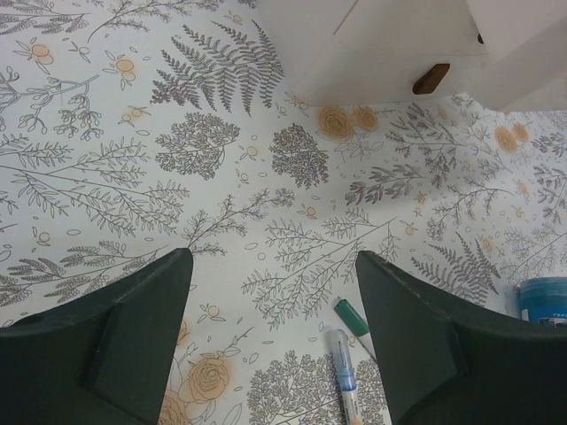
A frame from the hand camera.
> Does the green cap at (347, 313) lie more than 7.8 cm away from the gripper's fingertips in a direct line? Yes or no?
Yes
> Assume the blue-capped pen at (337, 336) stays where it is. Does the gripper need to move right to align with it? Yes or no?
Yes
